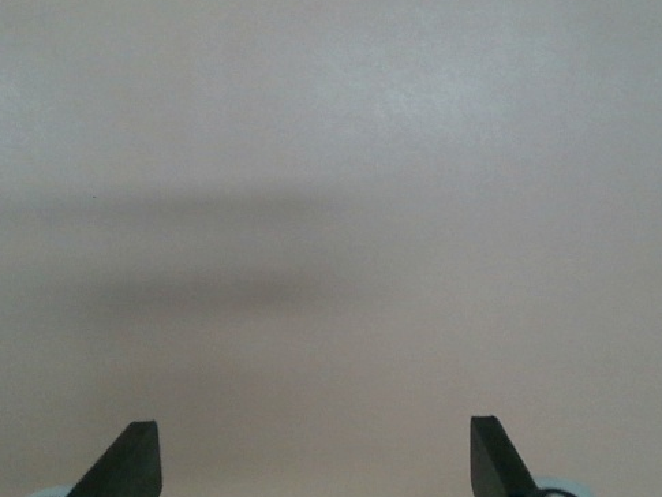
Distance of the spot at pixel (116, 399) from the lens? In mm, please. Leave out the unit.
633
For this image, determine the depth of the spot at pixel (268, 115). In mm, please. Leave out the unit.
564
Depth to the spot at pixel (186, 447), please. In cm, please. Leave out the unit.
64.4
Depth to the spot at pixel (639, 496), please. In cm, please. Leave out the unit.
65.1
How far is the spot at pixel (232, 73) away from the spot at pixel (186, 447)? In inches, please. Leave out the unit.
17.2
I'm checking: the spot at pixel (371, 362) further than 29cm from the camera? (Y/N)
Y
